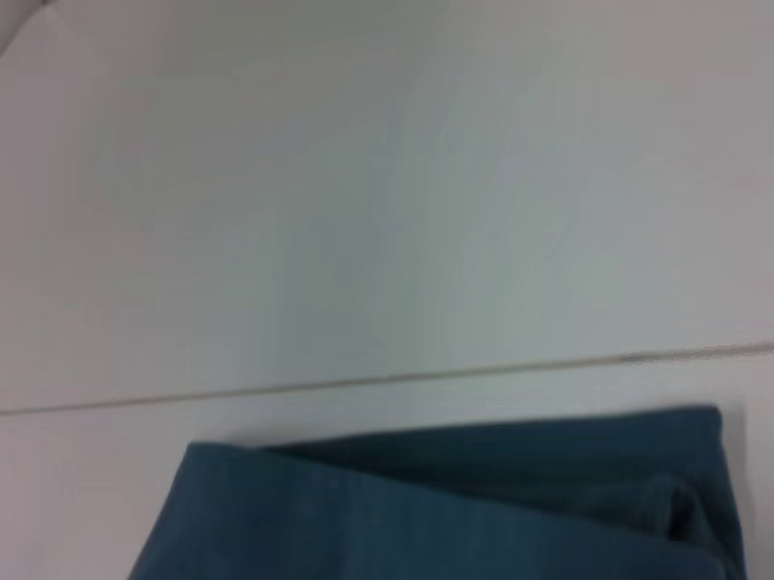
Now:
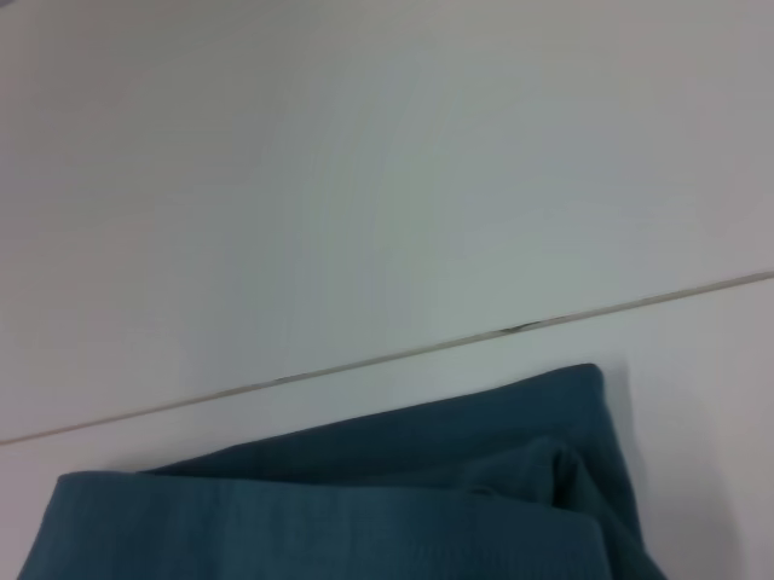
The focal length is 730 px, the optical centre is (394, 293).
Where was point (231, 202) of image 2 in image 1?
[349, 195]
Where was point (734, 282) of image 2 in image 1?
out of view
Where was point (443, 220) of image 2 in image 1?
[562, 239]
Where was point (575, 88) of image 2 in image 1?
[706, 118]
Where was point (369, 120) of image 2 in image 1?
[490, 127]
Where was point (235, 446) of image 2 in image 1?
[350, 436]
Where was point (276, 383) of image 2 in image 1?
[390, 380]
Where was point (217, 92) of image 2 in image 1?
[336, 81]
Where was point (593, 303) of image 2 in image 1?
[714, 342]
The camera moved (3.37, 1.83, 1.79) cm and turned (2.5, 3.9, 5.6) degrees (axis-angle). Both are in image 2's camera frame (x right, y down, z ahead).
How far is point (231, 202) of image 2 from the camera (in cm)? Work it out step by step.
Match in image 1: (349, 195)
Lens distortion: small
Without the rotation = (349, 195) rotated by (-2.5, -3.9, -5.6) degrees = (291, 234)
Parallax in x = 291 − 231 = 60 px
Pixels from centre = 291 − 394 = -103 px
Depth = (focal length × move right − pixels from centre × move ahead) ÷ parallax = (730 × 3.37 − (-103) × 1.79) ÷ 60 = (2460.1 − (-184.37)) ÷ 60 = 2644.47 ÷ 60 = 44.1 cm
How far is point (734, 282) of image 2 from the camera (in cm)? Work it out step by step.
Match in image 1: out of view, so can't triangulate
Estimated depth ≈ 28.3 cm
